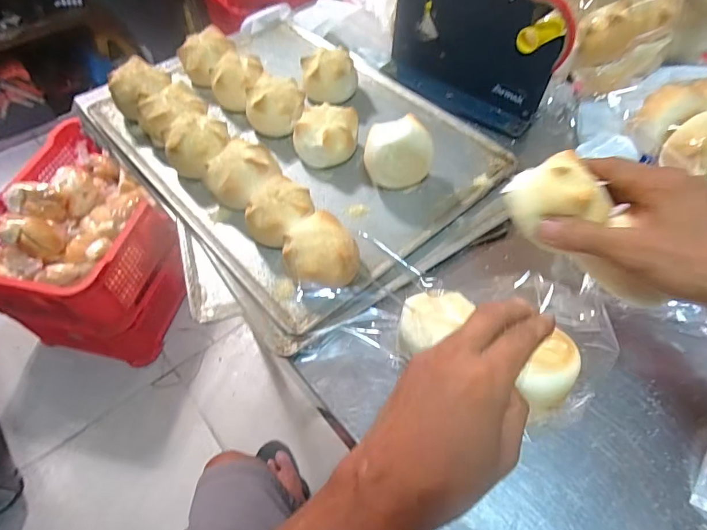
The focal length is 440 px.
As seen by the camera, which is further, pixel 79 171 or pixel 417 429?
pixel 79 171

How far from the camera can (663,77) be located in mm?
557

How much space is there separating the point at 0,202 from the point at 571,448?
1.193 m

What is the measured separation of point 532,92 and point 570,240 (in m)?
0.302

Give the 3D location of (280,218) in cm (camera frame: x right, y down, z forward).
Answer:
(-6.8, -4.3, 41.0)

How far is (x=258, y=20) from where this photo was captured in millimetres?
694

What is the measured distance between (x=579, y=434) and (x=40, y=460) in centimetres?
114.0

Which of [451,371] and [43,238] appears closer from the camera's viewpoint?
[451,371]

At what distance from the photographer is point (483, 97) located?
55.9 centimetres

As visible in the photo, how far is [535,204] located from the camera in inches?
12.19

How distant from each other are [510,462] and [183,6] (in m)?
1.876

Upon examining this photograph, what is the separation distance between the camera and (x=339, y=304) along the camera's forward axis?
39.6cm

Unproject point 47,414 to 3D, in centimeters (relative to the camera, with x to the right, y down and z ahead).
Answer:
(-72.1, 35.3, 103.8)

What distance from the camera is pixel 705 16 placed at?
20.62 inches

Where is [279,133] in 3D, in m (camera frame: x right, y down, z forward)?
(-0.088, -0.158, 0.524)

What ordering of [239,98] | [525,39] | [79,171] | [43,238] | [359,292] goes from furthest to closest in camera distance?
[79,171]
[43,238]
[239,98]
[525,39]
[359,292]

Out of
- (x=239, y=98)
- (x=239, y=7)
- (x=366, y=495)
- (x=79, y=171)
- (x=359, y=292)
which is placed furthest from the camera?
(x=239, y=7)

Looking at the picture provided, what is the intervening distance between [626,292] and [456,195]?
0.715 feet

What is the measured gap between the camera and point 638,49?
1.712 feet

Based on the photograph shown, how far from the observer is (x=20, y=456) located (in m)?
1.013

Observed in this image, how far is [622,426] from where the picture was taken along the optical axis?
0.344m

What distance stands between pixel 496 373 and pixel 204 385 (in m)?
1.029

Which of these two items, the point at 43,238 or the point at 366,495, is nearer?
the point at 366,495
